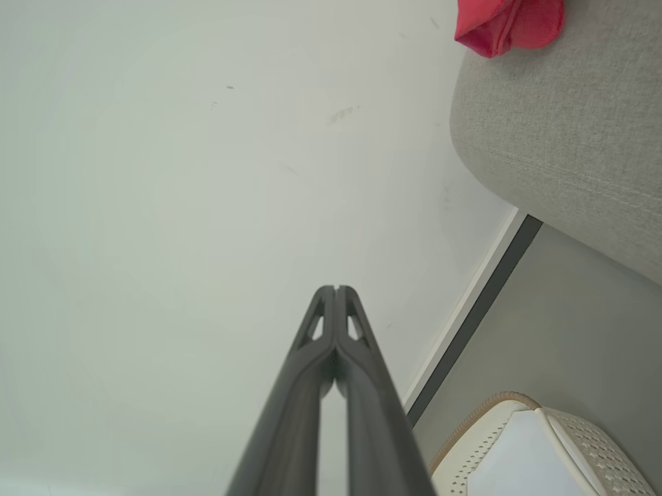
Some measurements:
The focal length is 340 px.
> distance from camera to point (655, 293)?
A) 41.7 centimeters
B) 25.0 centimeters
A
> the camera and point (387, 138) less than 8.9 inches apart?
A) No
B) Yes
A
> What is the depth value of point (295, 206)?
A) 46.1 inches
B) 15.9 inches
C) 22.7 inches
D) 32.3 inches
C
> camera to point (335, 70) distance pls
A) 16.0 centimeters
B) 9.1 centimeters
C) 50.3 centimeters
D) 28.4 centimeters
C
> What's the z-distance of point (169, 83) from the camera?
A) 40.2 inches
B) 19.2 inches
B
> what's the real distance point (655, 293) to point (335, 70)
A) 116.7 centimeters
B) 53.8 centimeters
B
